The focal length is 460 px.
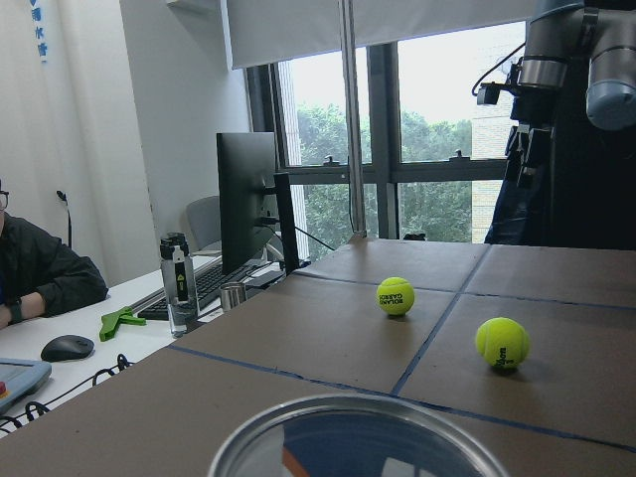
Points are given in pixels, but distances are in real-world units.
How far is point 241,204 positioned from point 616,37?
0.789 metres

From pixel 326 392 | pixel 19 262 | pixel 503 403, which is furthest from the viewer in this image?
pixel 19 262

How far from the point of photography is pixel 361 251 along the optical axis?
127.6 cm

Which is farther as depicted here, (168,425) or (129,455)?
(168,425)

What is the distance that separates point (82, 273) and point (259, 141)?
635 mm

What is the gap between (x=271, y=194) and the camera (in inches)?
49.74

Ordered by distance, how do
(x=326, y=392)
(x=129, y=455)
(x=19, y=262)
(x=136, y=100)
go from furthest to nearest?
(x=136, y=100) > (x=19, y=262) > (x=326, y=392) > (x=129, y=455)

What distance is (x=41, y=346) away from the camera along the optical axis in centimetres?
105.3

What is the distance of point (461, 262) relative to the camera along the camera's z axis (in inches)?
43.90

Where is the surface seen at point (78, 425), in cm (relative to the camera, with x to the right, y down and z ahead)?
(-29.6, 22.7, 56.8)

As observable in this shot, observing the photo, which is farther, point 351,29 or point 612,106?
point 351,29

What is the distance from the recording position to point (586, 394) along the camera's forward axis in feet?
1.820

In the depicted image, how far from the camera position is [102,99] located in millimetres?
2255

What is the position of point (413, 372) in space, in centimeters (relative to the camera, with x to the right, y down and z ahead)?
(13.1, 18.0, 63.6)

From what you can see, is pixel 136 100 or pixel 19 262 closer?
pixel 19 262

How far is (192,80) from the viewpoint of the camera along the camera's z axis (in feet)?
8.279

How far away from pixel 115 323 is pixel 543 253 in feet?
3.450

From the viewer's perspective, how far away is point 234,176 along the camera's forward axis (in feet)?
3.466

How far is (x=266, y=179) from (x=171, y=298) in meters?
0.453

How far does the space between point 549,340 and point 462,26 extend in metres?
2.035

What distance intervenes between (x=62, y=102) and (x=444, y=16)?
1957 millimetres

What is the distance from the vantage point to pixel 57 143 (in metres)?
2.341

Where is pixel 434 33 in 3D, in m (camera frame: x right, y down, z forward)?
(0.591, -1.058, 2.349)
